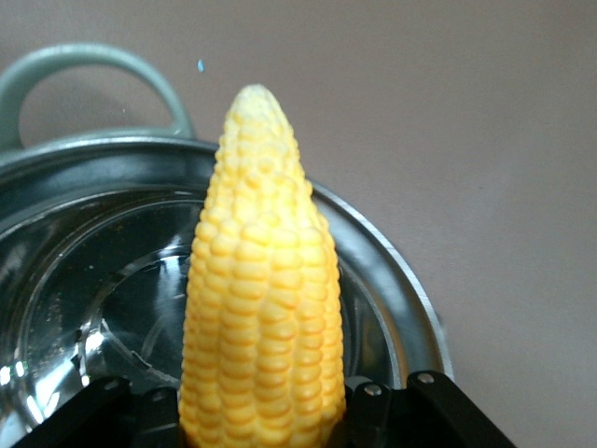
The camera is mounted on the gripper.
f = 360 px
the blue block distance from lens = not found
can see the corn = yes
